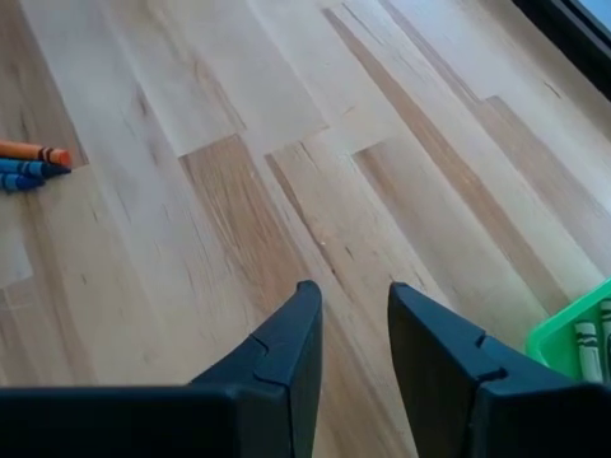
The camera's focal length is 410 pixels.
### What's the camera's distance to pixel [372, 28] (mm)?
roughly 288 millimeters

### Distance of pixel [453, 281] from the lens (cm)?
roughly 21.9 centimeters

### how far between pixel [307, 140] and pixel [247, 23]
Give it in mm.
roughly 102 millimeters

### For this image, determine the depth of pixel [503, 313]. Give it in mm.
roughly 213 millimeters

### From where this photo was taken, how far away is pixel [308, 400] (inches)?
roughly 2.9 inches

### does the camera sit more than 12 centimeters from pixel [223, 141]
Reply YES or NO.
YES

